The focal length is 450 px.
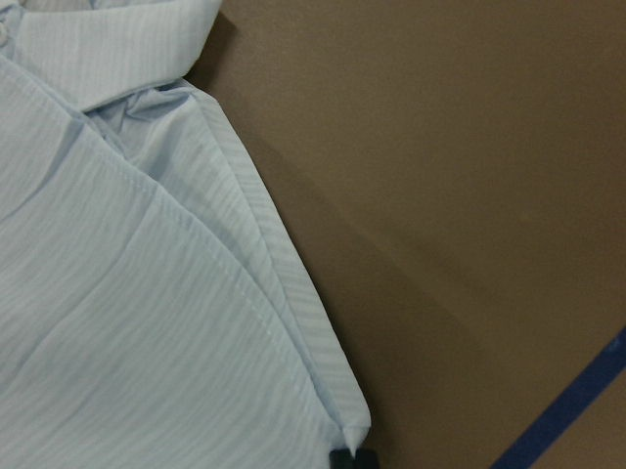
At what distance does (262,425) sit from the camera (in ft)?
0.576

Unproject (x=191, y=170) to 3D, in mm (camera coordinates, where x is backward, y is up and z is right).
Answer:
(-201, 28, -55)

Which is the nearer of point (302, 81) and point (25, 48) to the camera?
point (302, 81)

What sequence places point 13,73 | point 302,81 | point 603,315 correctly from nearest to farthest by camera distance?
point 603,315
point 302,81
point 13,73

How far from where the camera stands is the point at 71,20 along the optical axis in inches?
8.79

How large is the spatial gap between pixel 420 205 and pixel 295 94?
0.074 metres

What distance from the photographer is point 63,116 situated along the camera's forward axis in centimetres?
21.5

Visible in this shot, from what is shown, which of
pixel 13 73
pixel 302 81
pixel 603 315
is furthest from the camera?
pixel 13 73

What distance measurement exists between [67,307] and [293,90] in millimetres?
141

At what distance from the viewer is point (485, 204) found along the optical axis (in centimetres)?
18.2

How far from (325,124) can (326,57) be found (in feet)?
0.102

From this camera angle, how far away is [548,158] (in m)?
0.180

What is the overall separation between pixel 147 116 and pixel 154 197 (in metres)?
0.039

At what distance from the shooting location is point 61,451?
0.646 ft

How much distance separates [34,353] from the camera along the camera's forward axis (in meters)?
0.203

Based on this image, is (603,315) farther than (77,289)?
No

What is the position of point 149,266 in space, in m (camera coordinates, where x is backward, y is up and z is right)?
(-0.199, -0.015, -0.073)

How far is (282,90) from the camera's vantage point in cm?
20.3

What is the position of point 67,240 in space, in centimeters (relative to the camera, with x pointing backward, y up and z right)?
(-20.8, -0.4, -11.3)

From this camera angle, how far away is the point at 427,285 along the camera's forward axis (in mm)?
183

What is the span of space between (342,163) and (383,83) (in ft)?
0.128

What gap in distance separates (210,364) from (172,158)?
3.60 inches

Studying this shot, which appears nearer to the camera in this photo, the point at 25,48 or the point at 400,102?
the point at 400,102
